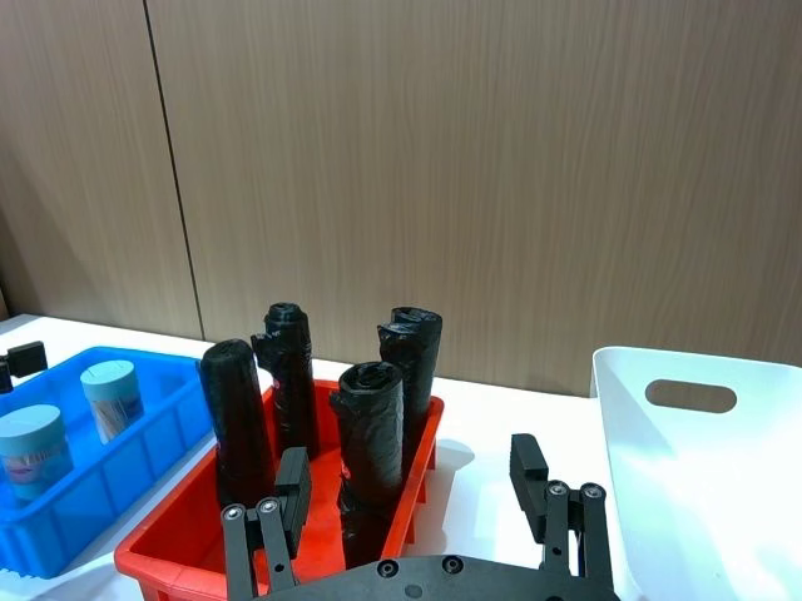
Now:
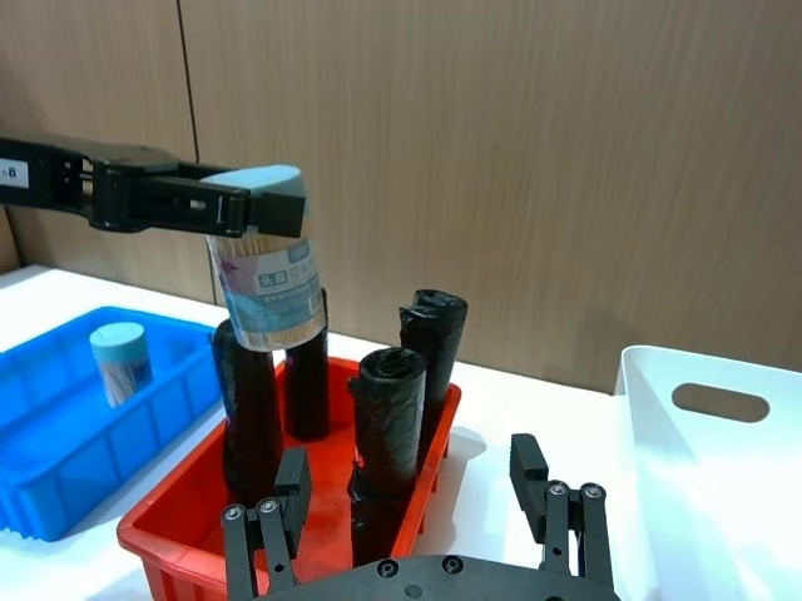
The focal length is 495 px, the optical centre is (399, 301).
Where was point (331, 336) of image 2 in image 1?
[316, 361]
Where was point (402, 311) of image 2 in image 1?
[380, 329]
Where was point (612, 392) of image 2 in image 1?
[587, 395]
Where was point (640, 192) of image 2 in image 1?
[598, 203]
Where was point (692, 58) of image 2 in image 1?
[631, 79]
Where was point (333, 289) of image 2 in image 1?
[317, 316]
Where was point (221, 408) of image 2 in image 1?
[212, 438]
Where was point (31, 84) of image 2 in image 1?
[15, 139]
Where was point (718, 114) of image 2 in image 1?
[660, 128]
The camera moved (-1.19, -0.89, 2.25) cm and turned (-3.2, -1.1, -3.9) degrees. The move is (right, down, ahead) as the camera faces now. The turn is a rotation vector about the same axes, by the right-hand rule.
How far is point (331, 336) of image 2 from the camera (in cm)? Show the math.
Match in image 1: (316, 361)
Lens distortion: small
Corrected for the turn = (316, 361) rotated by (3.2, 1.1, 3.9) degrees = (323, 328)
Shift in x = 323 - 331 = -8 px, too small to triangulate
Estimated depth ~ 68.1 cm
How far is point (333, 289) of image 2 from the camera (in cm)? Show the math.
Match in image 1: (317, 316)
Lens distortion: small
Corrected for the turn = (317, 316) rotated by (3.2, 1.1, 3.9) degrees = (327, 283)
Shift in x = 327 - 333 = -6 px, too small to triangulate
Estimated depth ~ 65.8 cm
